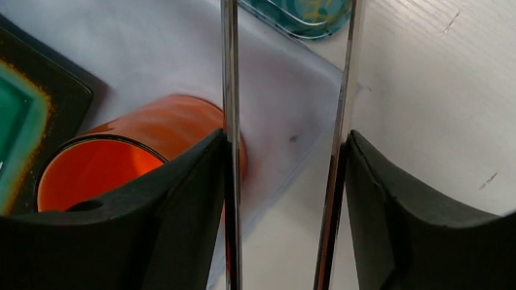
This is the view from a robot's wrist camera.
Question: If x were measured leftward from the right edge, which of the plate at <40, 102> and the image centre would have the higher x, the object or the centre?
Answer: The object.

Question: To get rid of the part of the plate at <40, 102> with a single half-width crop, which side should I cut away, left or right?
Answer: Left.

